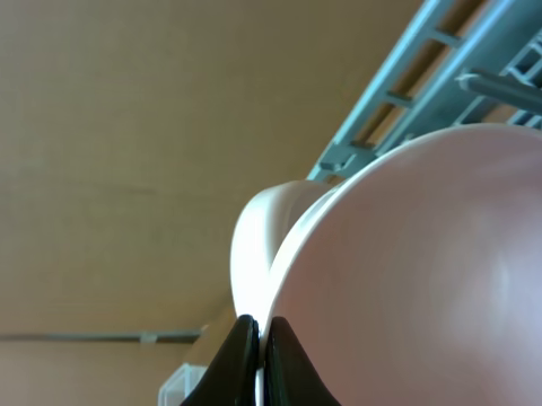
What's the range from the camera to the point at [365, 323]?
~11.4 centimetres

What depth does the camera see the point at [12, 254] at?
~54.0 centimetres

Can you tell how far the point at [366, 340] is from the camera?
~11.5 centimetres

